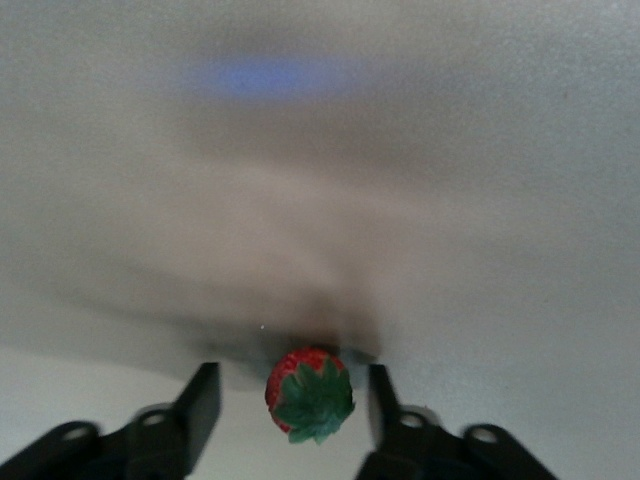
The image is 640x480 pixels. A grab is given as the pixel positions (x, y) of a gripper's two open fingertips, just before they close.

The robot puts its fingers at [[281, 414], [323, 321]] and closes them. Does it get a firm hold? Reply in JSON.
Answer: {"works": true}

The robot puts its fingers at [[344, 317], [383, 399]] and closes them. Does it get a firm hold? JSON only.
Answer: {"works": false, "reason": "slips"}

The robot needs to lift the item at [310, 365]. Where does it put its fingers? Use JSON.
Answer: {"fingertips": [[245, 328], [386, 405]]}

